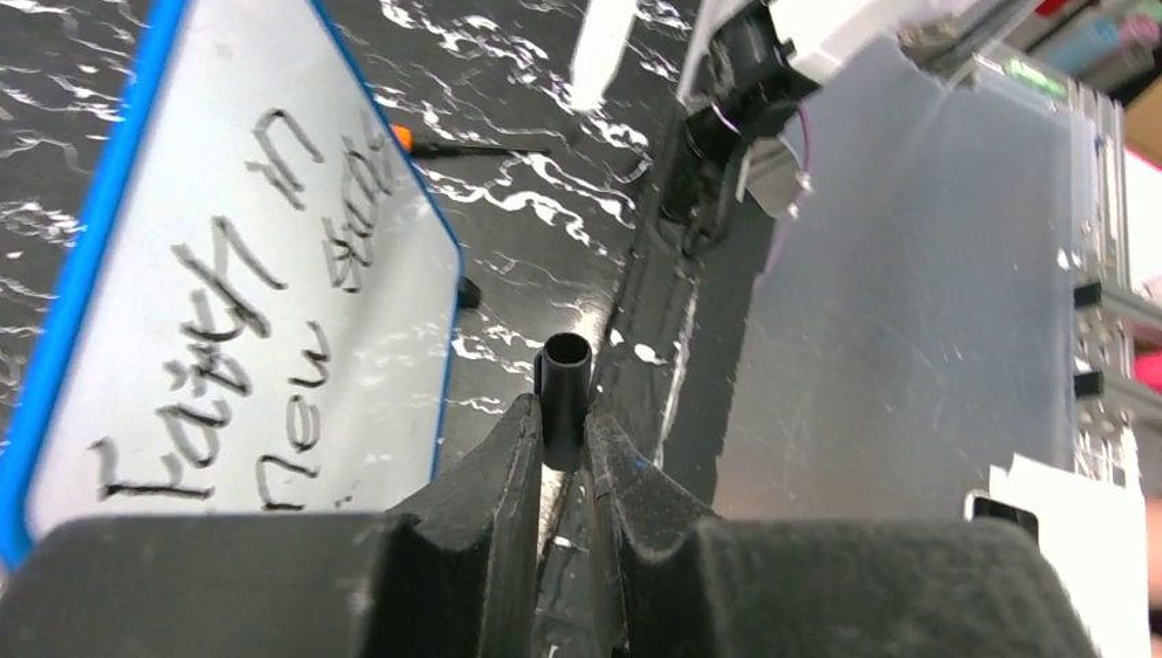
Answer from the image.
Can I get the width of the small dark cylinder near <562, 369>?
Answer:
It measures about 1.1cm.
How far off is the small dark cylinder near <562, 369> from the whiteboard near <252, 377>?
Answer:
Estimated: 13.6cm.
